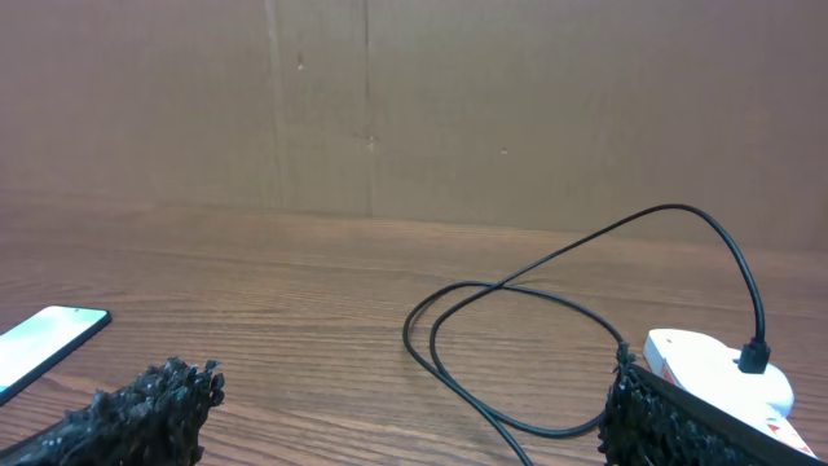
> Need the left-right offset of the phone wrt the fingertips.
My estimate is 33.3 centimeters left.
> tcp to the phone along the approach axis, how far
Around 24.1 centimeters forward.
